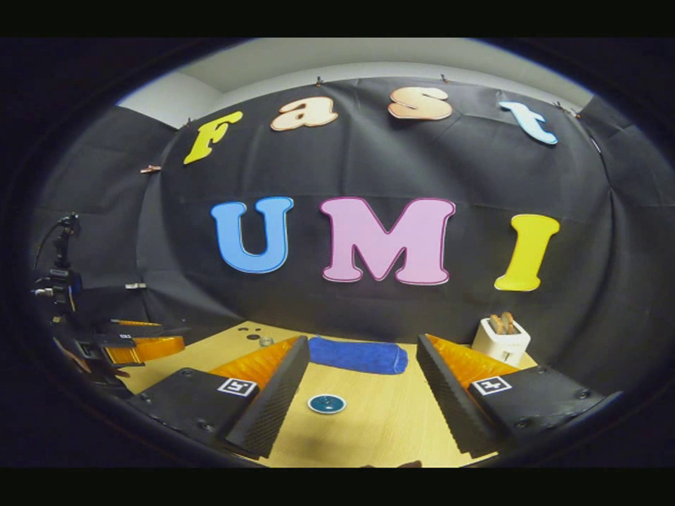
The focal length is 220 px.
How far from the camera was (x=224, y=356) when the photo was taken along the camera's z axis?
610 mm

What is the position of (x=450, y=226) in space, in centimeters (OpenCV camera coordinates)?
(30.0, -8.7, 51.3)

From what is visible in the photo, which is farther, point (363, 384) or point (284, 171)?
point (284, 171)

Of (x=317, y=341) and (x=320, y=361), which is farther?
(x=317, y=341)

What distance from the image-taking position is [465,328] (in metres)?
0.56

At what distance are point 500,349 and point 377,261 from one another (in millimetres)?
474

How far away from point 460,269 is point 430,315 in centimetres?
18.7

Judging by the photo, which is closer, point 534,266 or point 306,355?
point 306,355

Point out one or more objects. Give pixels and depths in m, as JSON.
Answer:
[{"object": "teacup", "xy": [326, 404], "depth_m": 0.393}]

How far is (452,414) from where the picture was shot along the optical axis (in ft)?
0.18

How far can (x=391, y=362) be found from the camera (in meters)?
0.58

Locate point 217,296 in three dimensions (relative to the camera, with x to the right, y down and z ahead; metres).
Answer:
(-0.534, 0.201, 0.799)

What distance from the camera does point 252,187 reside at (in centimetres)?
66.6

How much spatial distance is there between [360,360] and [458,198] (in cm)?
64.2

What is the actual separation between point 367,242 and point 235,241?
0.49 meters

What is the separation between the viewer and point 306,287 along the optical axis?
0.68 metres

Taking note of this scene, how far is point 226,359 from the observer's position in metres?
0.60

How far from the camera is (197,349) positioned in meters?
0.62
